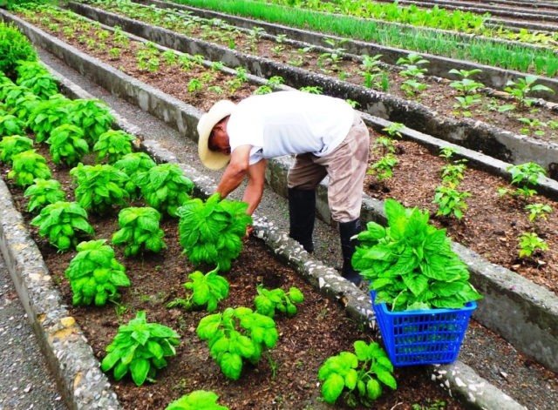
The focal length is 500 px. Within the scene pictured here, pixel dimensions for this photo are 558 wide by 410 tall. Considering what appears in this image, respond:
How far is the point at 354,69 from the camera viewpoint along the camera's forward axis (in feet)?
26.7

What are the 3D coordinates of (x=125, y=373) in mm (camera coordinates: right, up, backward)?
(-771, -848, -2500)

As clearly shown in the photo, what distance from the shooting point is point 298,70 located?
793 cm

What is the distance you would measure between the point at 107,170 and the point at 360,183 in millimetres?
1978

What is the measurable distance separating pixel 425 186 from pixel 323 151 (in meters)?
1.52

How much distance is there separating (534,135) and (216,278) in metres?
4.03

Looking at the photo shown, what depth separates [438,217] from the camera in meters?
4.07

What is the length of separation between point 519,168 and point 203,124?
2741mm

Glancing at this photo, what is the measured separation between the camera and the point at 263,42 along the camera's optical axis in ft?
34.6

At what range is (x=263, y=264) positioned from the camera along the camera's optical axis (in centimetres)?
342

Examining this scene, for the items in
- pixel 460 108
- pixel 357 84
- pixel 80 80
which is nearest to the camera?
pixel 460 108

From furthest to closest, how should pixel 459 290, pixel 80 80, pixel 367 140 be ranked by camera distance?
pixel 80 80 > pixel 367 140 > pixel 459 290

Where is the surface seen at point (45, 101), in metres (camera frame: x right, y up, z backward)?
(-2.60, 1.16, -5.53)

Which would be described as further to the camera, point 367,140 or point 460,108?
point 460,108

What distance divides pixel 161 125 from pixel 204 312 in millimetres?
4704

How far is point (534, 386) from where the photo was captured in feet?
9.57

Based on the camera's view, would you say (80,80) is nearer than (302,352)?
No

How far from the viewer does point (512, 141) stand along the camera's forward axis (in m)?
5.12

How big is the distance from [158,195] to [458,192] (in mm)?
2403

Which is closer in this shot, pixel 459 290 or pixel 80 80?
pixel 459 290

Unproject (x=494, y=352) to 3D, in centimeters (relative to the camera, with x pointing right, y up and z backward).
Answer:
(138, -94, -317)

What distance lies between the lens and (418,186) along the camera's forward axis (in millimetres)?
4539

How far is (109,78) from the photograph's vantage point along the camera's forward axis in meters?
8.62
